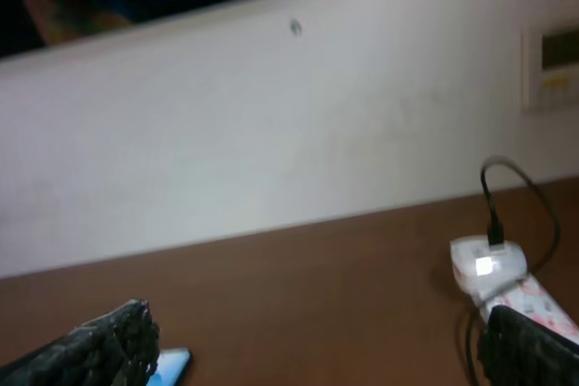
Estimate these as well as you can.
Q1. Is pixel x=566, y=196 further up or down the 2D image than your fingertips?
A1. Up

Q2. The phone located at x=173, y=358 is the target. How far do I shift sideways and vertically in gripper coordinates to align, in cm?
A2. Left 16.7cm, down 25.9cm

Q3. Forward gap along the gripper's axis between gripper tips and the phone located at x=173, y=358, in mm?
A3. 201mm

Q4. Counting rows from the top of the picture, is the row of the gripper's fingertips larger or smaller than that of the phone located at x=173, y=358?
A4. Smaller

